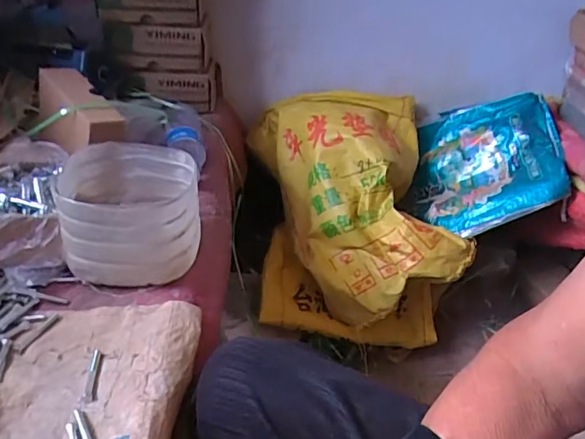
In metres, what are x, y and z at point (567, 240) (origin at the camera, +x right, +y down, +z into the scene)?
(0.555, 0.042, 0.995)

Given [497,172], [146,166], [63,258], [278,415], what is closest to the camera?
[278,415]

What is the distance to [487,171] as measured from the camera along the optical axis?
3.346 feet

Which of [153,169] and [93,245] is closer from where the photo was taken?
[93,245]

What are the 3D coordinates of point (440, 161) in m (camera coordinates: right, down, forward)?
(0.329, -0.128, 1.097)

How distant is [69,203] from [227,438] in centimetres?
28.2

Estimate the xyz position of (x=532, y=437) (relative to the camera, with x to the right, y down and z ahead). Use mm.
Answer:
(168, 152, 344)

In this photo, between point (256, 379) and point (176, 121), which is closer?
point (256, 379)

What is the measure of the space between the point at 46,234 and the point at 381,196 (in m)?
0.580

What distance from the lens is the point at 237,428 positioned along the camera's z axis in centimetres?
43.9

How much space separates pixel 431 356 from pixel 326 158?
0.482 metres

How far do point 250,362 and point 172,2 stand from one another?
0.692 meters

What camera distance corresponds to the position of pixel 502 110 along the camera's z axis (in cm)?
104.7

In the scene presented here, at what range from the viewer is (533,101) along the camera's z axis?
3.360 feet

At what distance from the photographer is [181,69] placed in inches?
37.36

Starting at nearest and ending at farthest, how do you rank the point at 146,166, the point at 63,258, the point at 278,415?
the point at 278,415, the point at 63,258, the point at 146,166

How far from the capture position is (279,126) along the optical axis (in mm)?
1059

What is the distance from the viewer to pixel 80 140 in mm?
704

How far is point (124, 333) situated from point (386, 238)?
52.8 cm

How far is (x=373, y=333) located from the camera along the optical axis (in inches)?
39.28

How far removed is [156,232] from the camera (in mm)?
540

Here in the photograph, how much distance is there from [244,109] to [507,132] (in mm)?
656

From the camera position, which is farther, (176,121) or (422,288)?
(422,288)
